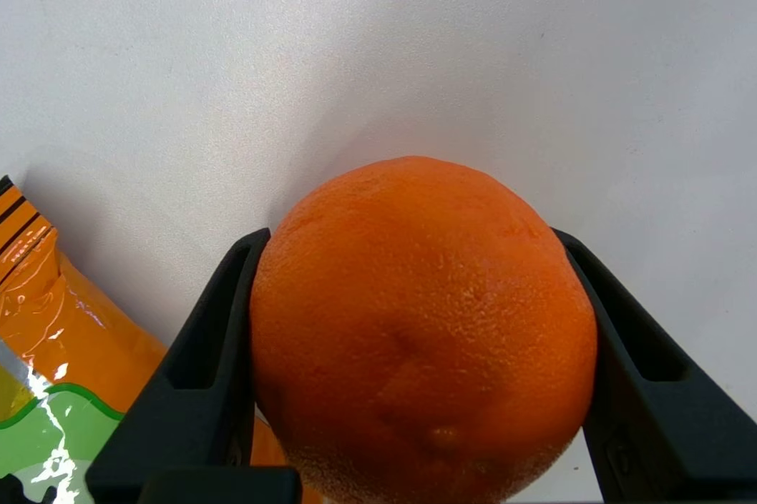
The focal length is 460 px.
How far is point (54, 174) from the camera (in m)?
0.124
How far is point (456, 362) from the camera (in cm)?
7.3
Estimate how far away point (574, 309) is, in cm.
8.1
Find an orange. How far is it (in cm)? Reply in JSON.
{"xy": [423, 331], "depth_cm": 7.4}
